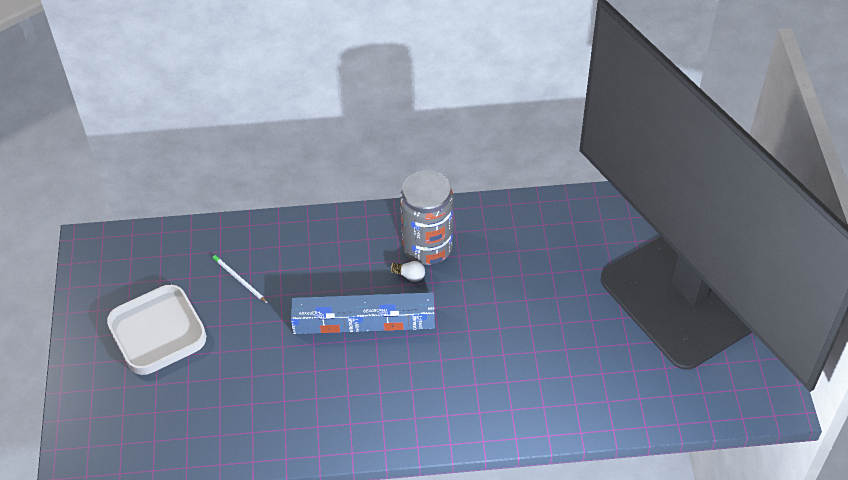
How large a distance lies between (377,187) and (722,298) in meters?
0.949

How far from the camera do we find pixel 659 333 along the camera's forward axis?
6.681 ft

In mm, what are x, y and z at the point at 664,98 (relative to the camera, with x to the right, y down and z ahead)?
(335, -197, 1837)

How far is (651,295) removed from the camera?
6.819ft

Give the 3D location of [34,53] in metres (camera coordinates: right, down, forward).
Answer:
(-1.051, -0.503, 3.555)

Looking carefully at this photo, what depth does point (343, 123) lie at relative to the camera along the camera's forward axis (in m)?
2.545

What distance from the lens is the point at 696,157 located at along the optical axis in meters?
1.836

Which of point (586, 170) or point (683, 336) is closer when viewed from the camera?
point (683, 336)

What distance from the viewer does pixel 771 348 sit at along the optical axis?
190.0cm

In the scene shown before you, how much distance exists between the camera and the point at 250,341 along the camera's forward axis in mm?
2051

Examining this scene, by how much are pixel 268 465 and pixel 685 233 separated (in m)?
0.704

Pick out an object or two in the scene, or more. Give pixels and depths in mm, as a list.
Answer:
- jar [427,217]: 2026 mm
- bulb [410,270]: 2090 mm

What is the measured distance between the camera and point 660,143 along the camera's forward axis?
1.902 meters

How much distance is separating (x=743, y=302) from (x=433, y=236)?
48.5cm

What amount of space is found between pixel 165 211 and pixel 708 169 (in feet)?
4.214

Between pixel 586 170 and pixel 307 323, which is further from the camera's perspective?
pixel 586 170

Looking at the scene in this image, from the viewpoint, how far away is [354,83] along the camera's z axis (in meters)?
2.459
